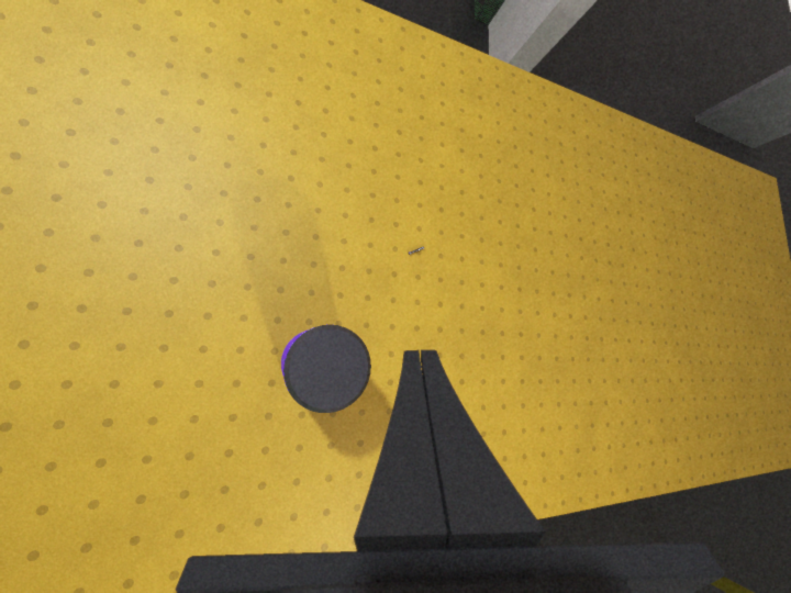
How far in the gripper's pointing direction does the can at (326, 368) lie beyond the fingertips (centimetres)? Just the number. 9.0
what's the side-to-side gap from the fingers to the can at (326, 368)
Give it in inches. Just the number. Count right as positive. -2.6
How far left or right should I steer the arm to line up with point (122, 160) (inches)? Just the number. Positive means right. -11.3
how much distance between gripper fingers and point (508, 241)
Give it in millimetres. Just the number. 418
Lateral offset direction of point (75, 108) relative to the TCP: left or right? left
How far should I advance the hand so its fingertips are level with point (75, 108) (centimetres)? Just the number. 28.3
